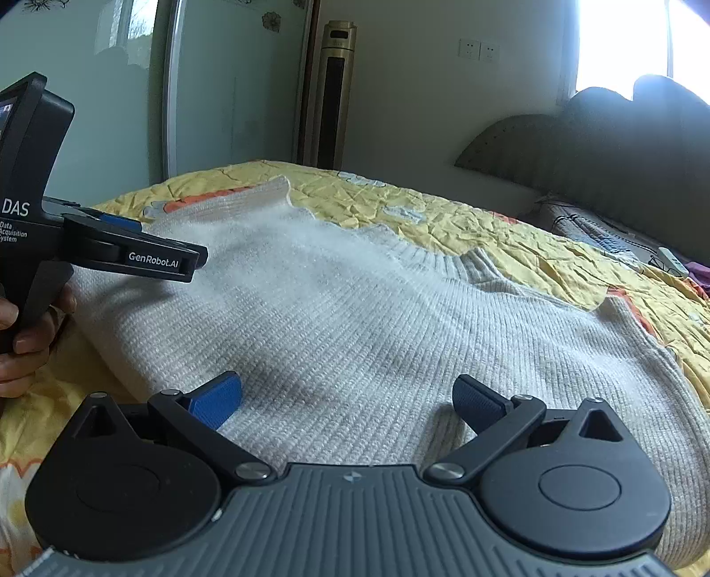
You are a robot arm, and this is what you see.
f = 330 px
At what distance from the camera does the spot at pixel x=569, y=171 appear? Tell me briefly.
Roughly 1.087 metres.
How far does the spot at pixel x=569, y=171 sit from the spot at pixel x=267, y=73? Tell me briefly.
Somewhere around 1.303 metres.
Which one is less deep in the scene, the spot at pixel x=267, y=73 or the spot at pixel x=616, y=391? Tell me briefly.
The spot at pixel x=616, y=391 is in front.
